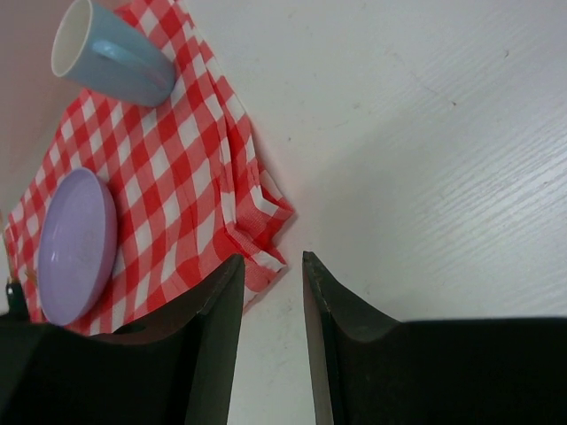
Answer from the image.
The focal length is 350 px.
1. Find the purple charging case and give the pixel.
I can't see the purple charging case here.
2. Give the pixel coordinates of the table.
(443,133)
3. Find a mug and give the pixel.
(111,57)
